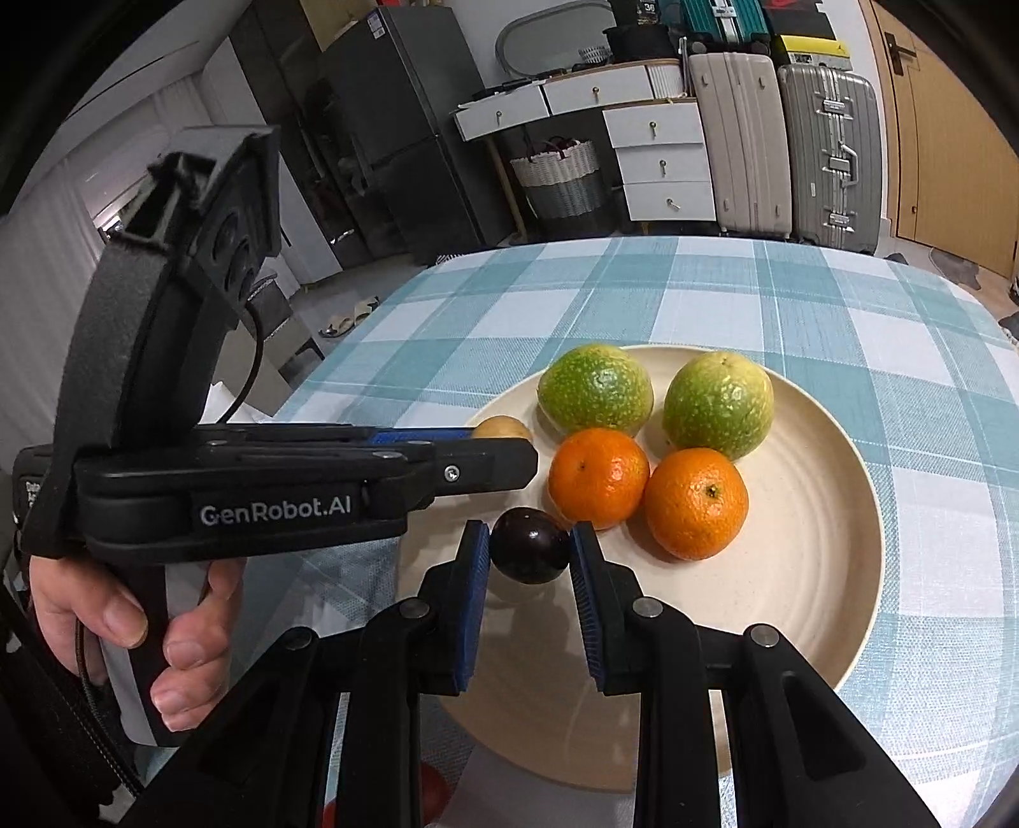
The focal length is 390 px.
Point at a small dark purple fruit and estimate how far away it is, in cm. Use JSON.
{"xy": [530, 555], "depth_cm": 11.0}
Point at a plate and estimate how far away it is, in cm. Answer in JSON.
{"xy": [828, 574], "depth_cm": 11.0}
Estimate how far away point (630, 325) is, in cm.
26.0
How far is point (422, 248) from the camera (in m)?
2.12
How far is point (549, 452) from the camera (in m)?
0.20
